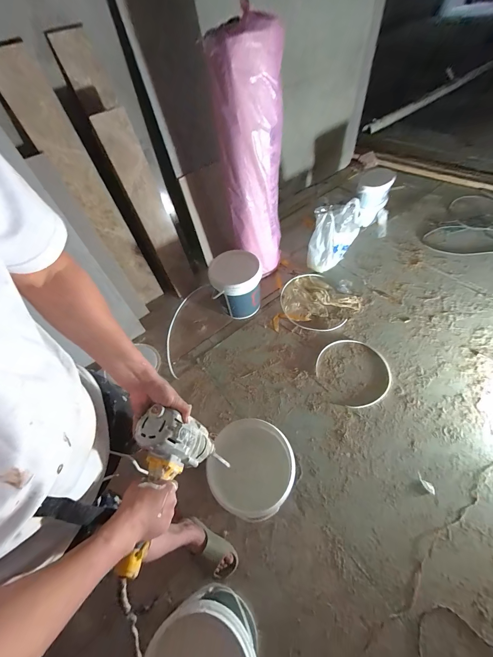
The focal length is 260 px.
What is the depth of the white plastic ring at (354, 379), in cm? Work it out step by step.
Edges: (314, 373), (391, 373)
True size ~ 40.8 cm
Apparent size = 391 - 314 = 77 px
Distance = focal length * true size / apparent size = 260 * 40.8 / 77 = 137.8 cm
